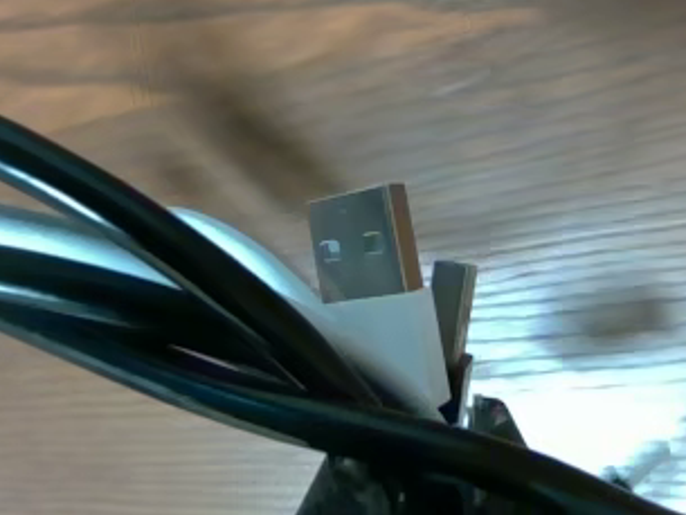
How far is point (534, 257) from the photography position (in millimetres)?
189

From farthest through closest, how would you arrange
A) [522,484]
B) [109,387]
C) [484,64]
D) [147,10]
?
[109,387]
[147,10]
[484,64]
[522,484]

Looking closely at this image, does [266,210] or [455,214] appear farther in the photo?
[266,210]

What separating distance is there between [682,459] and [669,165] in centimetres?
7.9

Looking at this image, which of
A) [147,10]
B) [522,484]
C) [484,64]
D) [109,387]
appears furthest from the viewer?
[109,387]

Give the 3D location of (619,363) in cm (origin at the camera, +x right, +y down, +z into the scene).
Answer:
(7.3, 2.8, 18.8)

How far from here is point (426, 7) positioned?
0.601 ft

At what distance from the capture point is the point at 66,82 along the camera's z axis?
22.9 centimetres

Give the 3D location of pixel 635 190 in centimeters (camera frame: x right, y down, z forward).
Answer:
(7.3, -1.7, 17.5)

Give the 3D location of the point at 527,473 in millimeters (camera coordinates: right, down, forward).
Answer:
(18, 21, 72)

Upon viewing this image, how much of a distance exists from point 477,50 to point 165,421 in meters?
0.16

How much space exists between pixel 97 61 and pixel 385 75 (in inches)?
3.58

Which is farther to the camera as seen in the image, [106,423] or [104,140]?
[106,423]

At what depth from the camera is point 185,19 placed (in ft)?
0.69

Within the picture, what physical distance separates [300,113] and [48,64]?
0.279ft

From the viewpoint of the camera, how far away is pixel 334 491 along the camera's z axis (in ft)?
0.24

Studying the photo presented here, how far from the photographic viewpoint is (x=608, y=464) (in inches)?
7.73

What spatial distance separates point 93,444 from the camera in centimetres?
26.3

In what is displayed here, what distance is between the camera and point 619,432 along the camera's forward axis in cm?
19.3

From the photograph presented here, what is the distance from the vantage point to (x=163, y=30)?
213 millimetres

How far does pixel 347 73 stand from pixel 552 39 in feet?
0.18
